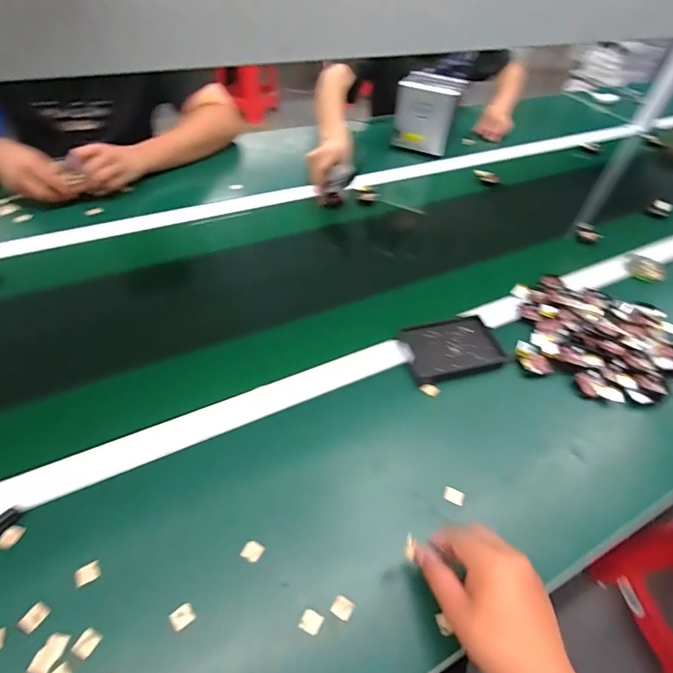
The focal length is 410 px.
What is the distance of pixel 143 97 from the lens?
0.941 metres

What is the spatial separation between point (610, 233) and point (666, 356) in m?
0.393

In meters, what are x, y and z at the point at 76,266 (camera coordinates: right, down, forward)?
(-0.449, -0.121, 0.709)

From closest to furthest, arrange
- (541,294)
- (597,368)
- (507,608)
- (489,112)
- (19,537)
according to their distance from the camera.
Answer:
(507,608) → (19,537) → (597,368) → (541,294) → (489,112)

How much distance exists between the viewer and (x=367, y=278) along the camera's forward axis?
858 millimetres

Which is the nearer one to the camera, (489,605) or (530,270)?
(489,605)

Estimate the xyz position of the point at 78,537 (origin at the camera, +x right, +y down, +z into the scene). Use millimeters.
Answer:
(-256, 198, 406)

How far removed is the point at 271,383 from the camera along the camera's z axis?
535 millimetres

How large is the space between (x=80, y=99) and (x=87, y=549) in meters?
0.907

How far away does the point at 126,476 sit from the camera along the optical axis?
44.6cm

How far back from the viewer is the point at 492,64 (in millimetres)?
1261

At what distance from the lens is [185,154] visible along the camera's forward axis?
0.895m

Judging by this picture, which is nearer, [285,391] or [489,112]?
[285,391]

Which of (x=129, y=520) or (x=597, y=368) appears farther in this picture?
(x=597, y=368)

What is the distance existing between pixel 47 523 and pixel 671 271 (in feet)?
3.443

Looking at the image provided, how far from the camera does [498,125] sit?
44.31 inches

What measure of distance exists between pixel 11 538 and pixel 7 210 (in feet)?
2.017

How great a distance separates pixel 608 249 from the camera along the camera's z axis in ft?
2.791

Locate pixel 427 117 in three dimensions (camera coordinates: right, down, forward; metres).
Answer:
(0.216, -0.520, 0.971)

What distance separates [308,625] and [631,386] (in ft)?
1.689

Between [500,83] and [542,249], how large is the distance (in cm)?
77.1

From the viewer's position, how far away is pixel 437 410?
0.532 meters

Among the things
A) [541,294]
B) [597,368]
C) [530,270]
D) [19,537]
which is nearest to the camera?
[19,537]
